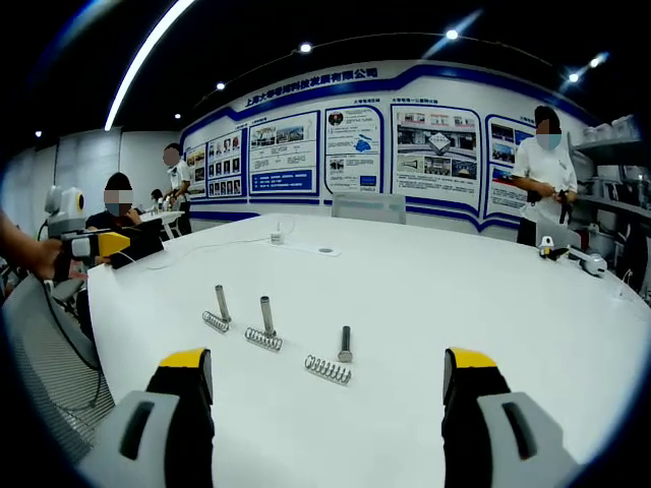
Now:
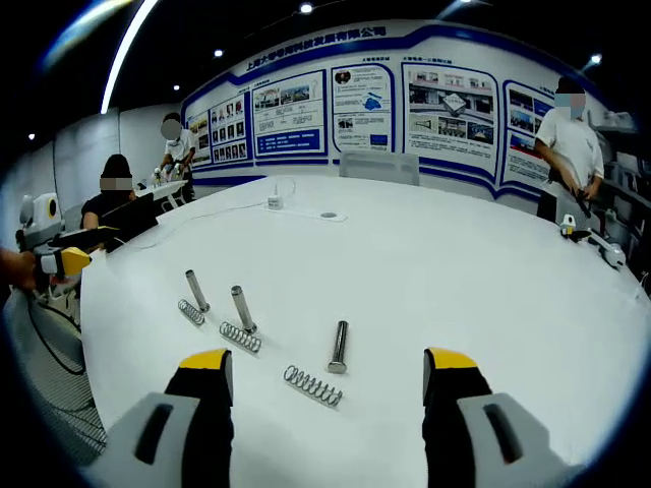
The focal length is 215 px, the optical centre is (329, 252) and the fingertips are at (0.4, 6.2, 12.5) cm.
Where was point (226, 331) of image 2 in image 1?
[251, 336]
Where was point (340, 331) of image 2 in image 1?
[345, 332]
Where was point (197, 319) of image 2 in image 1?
[222, 327]
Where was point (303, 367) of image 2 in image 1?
[319, 356]
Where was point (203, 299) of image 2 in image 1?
[227, 311]
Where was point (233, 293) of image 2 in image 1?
[262, 302]
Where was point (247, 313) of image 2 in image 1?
[270, 321]
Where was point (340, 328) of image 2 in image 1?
[344, 331]
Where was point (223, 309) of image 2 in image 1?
[245, 319]
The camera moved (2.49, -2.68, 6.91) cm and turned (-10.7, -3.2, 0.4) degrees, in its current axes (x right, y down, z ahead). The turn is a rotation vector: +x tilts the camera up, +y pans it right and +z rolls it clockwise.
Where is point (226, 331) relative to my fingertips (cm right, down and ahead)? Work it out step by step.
Same point in image 1: (251, 336)
Lens distortion: too large to triangulate
Depth ≈ 20.2 cm
Right of the camera ≈ -11.2 cm
Down from the camera ≈ 8.6 cm
From the fingertips = (right, down, depth) - fingertips = (-11.2, 8.6, 20.2) - (0.4, 6.2, 12.5) = (-11.6, 2.4, 7.7) cm
Is that point where the fingertips would close? no
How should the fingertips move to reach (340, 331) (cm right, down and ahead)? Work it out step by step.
Same point in image 1: (345, 332)
Lens distortion: small
Corrected for the turn = (345, 332) rotated by (10.7, 3.2, -0.4) degrees = (356, 289)
Disparity in y = 289 - 331 = -42 px
Pixels from centre = 289 - 252 = 37 px
Depth = (focal length × move down - pixels from centre × move ahead) / disparity = (215 × (-2.68) - 37 × 6.91) / (-42) = (-576.2 - 255.67) / (-42) = -831.87 / (-42) = 19.8 cm
Right of the camera ≈ 1.1 cm
Down from the camera ≈ 7.7 cm
From the fingertips = (right, down, depth) - fingertips = (1.1, 7.7, 19.8) - (0.4, 6.2, 12.5) = (0.7, 1.5, 7.3) cm
Is that point where the fingertips would close? no
